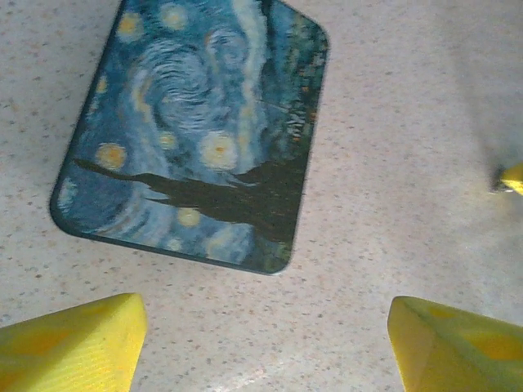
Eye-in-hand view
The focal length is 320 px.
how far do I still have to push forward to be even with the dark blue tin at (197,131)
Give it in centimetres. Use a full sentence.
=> Along the tool axis, the dark blue tin at (197,131) sits beyond the tool tip by 10.1 cm.
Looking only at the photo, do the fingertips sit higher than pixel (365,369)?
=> Yes.
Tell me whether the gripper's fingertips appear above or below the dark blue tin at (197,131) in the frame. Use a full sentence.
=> In the frame, the gripper's fingertips are below the dark blue tin at (197,131).
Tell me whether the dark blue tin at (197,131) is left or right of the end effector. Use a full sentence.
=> With respect to the fingers, the dark blue tin at (197,131) is located on the left.
